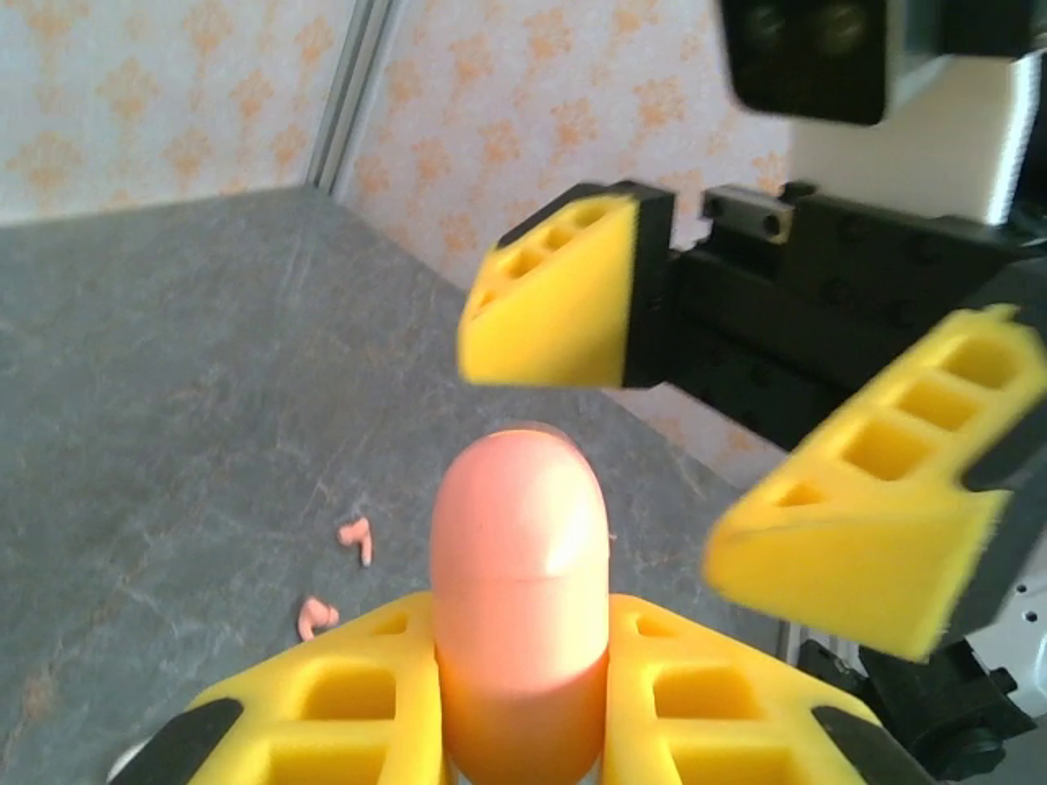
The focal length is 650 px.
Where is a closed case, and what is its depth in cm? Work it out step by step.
Pixel: (519, 573)
Edges: (432, 605), (607, 605)
Size in the image = 607 - 432 = 175 px
Physical size ≈ 1.9 cm
Depth = focal length * physical size / size in the image = 650 * 1.9 / 175 = 7.1 cm
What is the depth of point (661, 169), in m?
0.68
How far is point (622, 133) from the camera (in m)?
0.68
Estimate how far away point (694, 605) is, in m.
0.54
